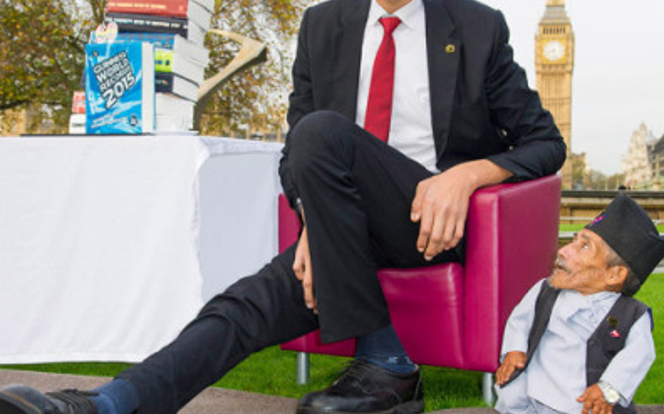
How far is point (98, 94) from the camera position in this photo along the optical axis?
327 cm

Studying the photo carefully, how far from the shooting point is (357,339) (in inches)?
98.9

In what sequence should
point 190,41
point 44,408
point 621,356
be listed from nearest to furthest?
point 44,408 < point 621,356 < point 190,41

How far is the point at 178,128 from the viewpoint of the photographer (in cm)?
342

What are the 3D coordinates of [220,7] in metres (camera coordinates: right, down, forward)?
(-2.13, -3.82, 16.66)

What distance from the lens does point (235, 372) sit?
3443 millimetres

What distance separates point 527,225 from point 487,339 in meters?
0.37

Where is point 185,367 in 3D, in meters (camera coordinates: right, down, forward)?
(-0.34, 0.37, 2.04)

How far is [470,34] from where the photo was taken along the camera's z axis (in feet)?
8.85

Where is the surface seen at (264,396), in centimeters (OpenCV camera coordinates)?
(-22, 61, 285)

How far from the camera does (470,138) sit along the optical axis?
2.70m

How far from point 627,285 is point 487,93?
752mm

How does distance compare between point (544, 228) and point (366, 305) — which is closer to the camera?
point (366, 305)

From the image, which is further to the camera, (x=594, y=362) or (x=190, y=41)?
(x=190, y=41)

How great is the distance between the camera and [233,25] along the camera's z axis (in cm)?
1743

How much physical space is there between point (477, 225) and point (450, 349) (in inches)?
15.1

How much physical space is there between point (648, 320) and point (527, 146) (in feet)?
2.16

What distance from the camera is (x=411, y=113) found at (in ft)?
8.94

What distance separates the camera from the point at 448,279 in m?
2.56

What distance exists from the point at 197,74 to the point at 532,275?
167 cm

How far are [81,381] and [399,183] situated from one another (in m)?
1.41

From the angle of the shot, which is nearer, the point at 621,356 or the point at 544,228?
the point at 621,356

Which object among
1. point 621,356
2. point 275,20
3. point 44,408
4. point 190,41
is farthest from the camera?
point 275,20
